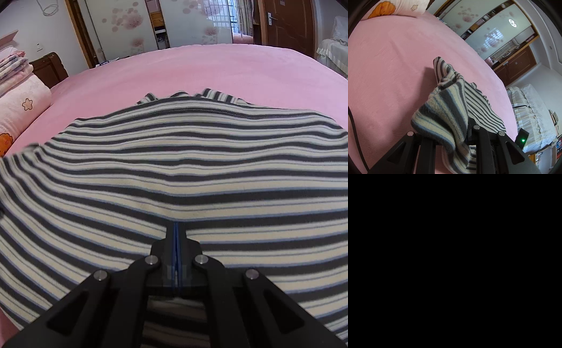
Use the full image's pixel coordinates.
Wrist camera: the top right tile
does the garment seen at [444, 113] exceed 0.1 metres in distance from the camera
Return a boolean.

False

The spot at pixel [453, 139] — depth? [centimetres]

6.9 centimetres.

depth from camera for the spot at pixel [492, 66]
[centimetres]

186.2 centimetres.

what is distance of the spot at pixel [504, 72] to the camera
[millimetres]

2278 millimetres.

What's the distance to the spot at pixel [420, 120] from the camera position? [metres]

0.064 metres.

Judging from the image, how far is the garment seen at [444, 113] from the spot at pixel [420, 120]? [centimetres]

2.3 centimetres.

